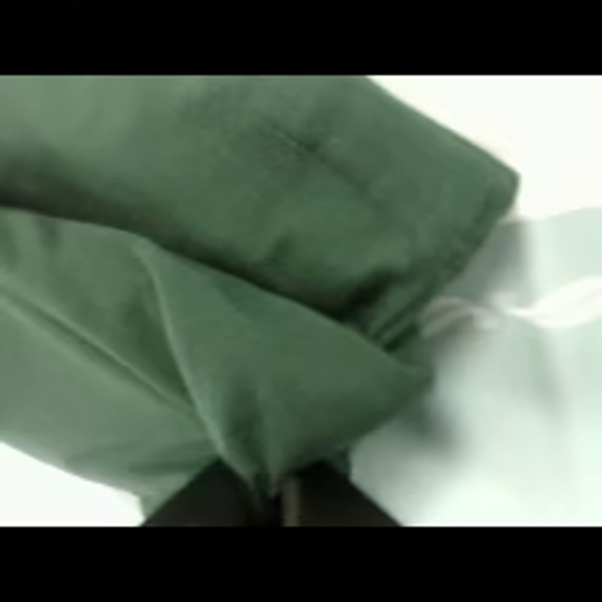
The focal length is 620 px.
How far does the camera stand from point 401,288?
0.509 ft

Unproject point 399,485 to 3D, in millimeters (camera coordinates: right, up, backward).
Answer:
(41, -45, -184)

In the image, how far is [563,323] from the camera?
0.455 feet

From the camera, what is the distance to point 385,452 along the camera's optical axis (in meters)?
0.18

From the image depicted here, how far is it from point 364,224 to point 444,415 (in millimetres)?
56

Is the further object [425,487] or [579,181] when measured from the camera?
[425,487]

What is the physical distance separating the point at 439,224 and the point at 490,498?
74 mm

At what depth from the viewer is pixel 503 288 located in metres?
0.15

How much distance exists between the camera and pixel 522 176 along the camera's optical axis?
136 millimetres

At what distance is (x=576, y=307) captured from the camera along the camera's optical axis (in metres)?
0.14

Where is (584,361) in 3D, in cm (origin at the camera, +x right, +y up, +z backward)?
(7.2, -0.6, -13.8)

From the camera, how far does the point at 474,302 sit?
152 mm

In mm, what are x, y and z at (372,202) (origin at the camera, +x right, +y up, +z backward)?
(27, 33, -153)

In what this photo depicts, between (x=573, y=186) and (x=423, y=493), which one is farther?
(x=423, y=493)

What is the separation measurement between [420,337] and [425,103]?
0.190 ft

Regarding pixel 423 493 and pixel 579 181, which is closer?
pixel 579 181

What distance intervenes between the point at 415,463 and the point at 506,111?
9.7 cm

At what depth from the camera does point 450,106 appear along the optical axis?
14.3 centimetres

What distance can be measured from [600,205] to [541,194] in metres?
0.01

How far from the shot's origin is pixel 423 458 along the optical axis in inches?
6.90
